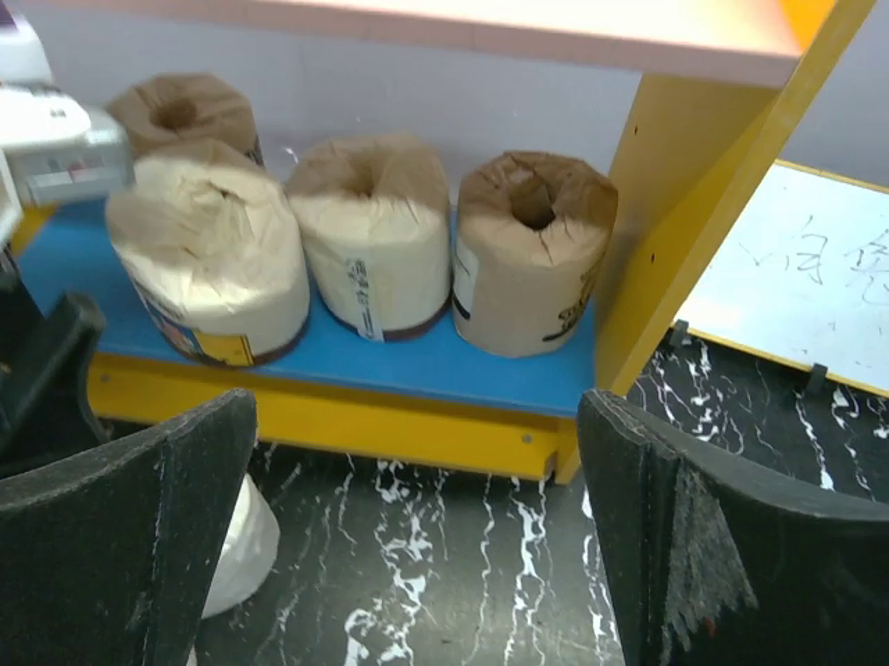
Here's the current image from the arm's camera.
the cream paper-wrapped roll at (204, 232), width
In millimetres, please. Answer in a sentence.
To grasp the cream paper-wrapped roll at (204, 232), the gripper must open about 99 mm.

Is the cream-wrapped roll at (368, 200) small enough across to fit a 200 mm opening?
yes

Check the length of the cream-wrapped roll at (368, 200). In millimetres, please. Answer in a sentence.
The physical length of the cream-wrapped roll at (368, 200) comes to roughly 145 mm.

